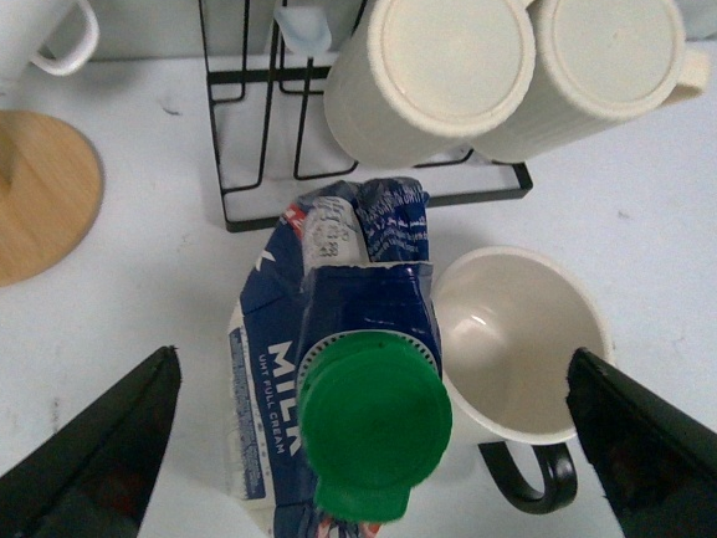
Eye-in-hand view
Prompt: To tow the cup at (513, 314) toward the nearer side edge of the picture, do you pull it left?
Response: No.

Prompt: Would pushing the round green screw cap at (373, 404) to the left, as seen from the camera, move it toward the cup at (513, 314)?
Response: No.

